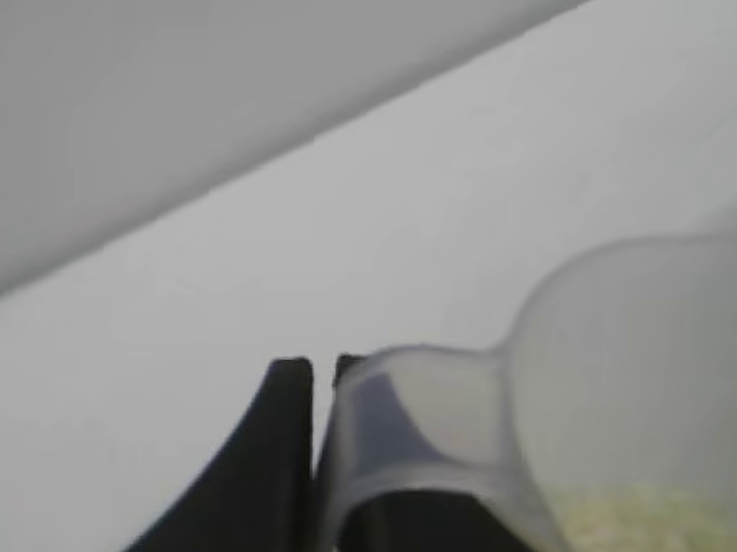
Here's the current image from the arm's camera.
Q: How far does the surface at (x=721, y=258) sit from the surface at (x=140, y=427)? Tell me briefly.
A: Around 19 cm.
Q: More than 60 cm between the camera and the surface at (x=109, y=377)? Answer yes or no.
A: No.
Q: Is the distance from the camera to the surface at (x=721, y=258) smaller than the distance from the camera to the surface at (x=27, y=15)? Answer yes or no.
A: Yes.
Q: Depth comparison between the surface at (x=514, y=78) and the surface at (x=410, y=331): which is farther? Tell me briefly.
A: That's the surface at (x=514, y=78).
Q: Give the depth of the surface at (x=140, y=427) relative to the camera. Tell me briefly.
A: It's 27 cm away.
Q: I want to know how far the surface at (x=316, y=53) is from the camera. Tell me briefly.
A: About 37 cm from the camera.
